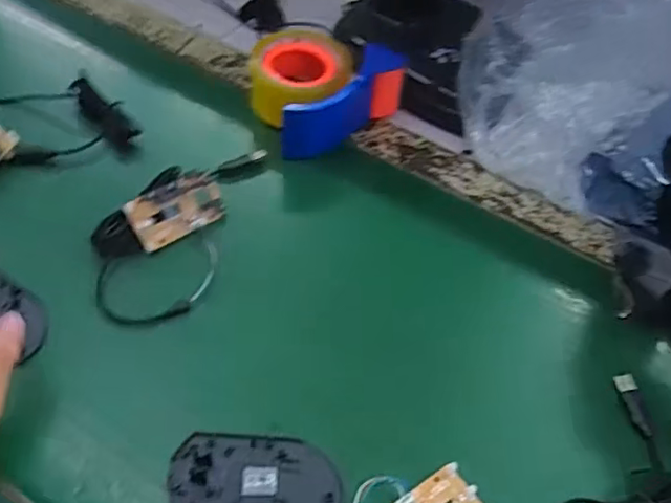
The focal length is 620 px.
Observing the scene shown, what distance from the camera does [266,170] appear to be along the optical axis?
58.7cm

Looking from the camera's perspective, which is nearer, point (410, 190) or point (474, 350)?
point (474, 350)

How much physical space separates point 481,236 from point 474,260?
0.025 metres

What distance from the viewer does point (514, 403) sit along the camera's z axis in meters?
0.485

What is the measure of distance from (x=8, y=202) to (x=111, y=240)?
0.384 ft

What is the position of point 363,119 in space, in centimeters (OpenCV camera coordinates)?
(2.8, -13.4, 63.0)

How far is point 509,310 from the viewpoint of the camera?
52.2 centimetres

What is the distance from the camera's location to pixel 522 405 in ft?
1.585

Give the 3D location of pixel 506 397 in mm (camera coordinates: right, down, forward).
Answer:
(135, 115, 488)

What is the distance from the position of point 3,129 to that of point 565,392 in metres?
0.543

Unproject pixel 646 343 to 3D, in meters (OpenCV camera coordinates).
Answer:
(0.261, 0.077, 0.523)

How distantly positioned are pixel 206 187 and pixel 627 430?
0.386 meters

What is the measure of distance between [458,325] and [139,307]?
26.0cm

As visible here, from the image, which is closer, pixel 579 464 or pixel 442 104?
pixel 579 464

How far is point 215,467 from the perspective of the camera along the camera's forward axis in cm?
40.6

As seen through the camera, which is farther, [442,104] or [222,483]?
[442,104]

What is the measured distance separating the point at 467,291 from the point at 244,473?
0.792 ft

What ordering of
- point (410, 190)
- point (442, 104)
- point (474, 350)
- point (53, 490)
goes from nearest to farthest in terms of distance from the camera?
point (53, 490), point (474, 350), point (410, 190), point (442, 104)

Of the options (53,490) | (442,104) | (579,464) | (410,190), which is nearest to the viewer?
(53,490)

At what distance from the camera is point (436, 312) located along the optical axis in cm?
53.0

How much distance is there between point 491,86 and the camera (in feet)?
1.980

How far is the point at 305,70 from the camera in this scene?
664 millimetres

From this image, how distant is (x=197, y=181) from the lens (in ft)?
1.756
